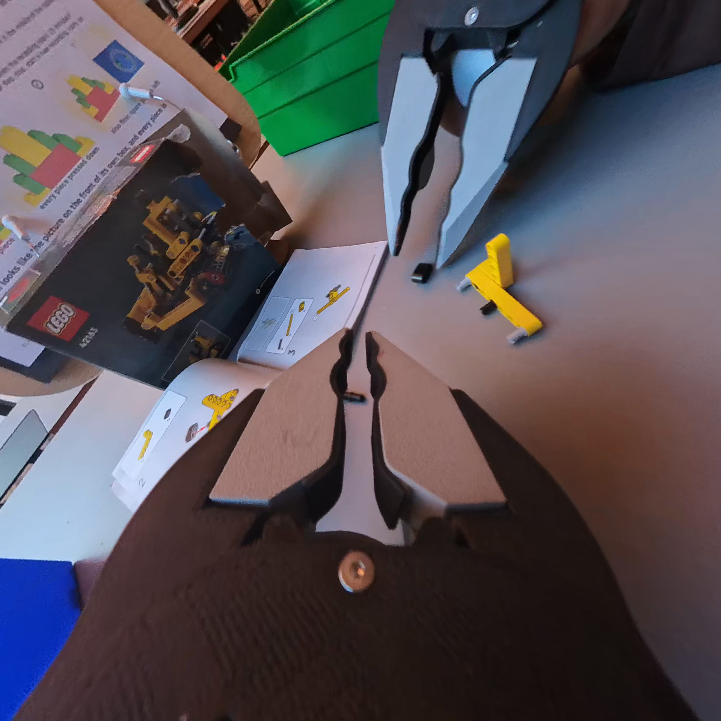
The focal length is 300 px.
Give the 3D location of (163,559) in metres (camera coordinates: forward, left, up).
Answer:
(0.055, 0.036, -0.036)

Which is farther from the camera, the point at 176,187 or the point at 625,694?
the point at 176,187

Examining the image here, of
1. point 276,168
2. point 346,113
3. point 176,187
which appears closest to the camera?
point 176,187

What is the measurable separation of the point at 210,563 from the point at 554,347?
0.162 metres

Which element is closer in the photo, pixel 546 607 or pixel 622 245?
pixel 546 607

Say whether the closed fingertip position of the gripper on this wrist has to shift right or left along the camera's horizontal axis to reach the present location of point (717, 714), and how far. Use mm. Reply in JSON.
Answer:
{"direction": "right", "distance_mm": 102}

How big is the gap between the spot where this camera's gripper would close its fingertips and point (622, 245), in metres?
0.144

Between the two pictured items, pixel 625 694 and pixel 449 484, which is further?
pixel 449 484

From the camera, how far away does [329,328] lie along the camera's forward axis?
22.0 cm

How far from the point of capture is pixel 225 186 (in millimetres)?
235

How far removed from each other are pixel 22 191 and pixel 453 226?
310mm

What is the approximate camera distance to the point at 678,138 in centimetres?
17.0

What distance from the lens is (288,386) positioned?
9.6cm

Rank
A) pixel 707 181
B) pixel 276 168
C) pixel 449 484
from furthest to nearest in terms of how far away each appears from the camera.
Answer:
pixel 276 168, pixel 707 181, pixel 449 484

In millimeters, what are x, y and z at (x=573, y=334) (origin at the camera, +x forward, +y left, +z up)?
(149, -105, 13)

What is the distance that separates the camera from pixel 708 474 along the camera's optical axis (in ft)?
0.355

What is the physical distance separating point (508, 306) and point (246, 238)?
19.1cm

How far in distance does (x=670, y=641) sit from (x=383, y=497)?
10.9 cm

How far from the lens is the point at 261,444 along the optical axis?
0.252 feet

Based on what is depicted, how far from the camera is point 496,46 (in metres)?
0.145

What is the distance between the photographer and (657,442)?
0.118 m

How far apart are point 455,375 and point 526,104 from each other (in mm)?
136

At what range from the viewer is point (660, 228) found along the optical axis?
15.3 cm

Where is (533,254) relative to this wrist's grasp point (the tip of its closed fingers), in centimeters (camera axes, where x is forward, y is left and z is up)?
(2.6, -10.2, 4.8)

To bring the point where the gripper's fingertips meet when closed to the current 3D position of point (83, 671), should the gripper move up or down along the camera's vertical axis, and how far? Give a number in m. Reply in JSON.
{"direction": "down", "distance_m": 0.059}

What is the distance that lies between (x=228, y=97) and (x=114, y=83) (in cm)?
9.4

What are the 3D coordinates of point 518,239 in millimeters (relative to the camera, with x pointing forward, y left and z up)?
(188, -98, 75)
